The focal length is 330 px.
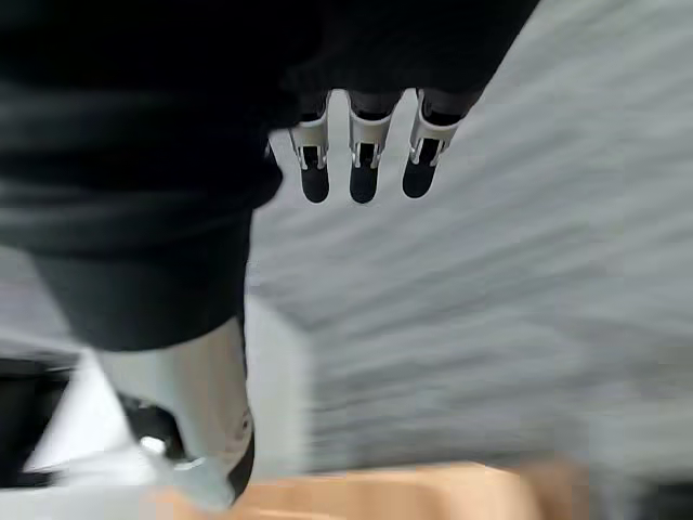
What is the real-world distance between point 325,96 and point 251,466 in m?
0.116

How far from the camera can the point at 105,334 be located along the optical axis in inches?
2.20

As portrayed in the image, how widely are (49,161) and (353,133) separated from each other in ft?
0.429

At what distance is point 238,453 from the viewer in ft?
0.254

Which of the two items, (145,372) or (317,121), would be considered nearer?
(145,372)

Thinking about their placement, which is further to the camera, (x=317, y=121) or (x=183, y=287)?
(x=317, y=121)

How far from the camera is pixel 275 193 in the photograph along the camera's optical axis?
66 mm

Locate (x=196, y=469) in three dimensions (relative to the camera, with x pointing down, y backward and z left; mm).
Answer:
(43, -71, 31)

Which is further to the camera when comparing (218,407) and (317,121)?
(317,121)

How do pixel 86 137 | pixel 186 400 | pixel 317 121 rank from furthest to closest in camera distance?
pixel 317 121 > pixel 186 400 > pixel 86 137

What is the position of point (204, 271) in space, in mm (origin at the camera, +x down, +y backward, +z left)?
(0, -57, 23)

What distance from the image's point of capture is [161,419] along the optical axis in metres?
0.064

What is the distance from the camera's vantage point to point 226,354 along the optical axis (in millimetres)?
67

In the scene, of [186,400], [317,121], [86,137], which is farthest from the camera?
[317,121]

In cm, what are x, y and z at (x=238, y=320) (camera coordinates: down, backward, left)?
(1.0, -6.8, 2.1)

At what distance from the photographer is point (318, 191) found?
0.183 metres

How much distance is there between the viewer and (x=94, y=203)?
46 millimetres

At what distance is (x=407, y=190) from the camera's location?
0.176 metres

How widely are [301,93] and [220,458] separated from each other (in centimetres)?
7.9

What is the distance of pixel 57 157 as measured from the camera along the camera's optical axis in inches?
1.73

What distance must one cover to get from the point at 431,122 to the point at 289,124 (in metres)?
0.087

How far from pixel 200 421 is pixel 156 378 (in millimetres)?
14
